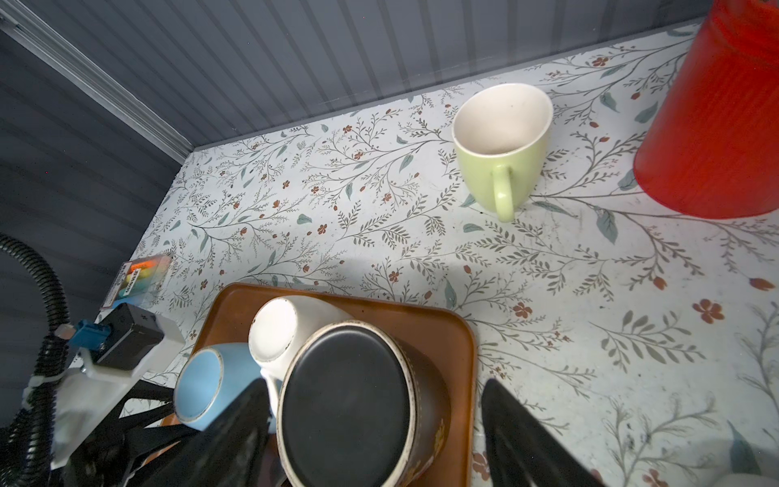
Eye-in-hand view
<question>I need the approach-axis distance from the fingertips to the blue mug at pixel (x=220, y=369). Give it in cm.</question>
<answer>10.6 cm.</answer>
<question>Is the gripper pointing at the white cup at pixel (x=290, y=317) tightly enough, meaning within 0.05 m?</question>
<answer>No.</answer>
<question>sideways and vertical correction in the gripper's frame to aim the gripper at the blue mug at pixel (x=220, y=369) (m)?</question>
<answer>Left 0.135 m, down 0.119 m.</answer>
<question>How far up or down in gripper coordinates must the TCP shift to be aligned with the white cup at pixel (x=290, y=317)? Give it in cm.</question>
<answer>Down 7.5 cm.</answer>
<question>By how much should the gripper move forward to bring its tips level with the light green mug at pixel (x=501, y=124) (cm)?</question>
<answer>23.5 cm.</answer>
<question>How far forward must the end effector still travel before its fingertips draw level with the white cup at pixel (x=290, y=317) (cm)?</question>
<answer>11.9 cm.</answer>
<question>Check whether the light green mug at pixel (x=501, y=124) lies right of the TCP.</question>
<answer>Yes.</answer>
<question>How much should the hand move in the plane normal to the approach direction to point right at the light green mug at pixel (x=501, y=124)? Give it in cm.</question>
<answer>Right 13.3 cm, up 5.9 cm.</answer>
